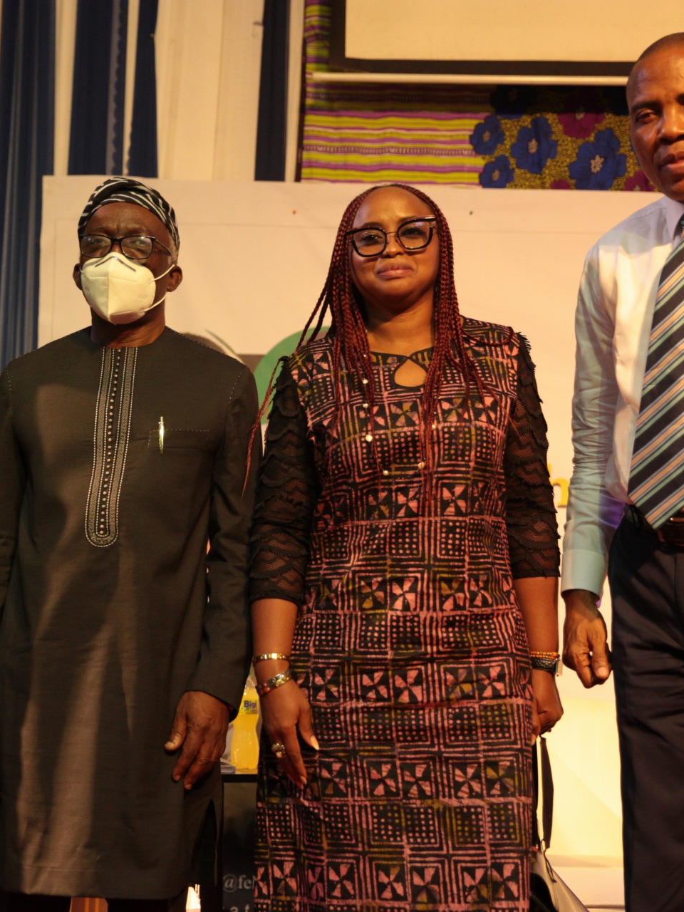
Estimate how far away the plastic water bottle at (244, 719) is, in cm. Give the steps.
Edge pixels: (249, 675), (247, 773)
True size ≈ 28.3 cm
Size in pixels = √((249 − 247)² + (773 − 675)²) = 98 px
Focal length ≈ 1120 px
Distance from the camera = focal length × true size / size in pixels = 1120 × 28.3 / 98 = 323.4 cm
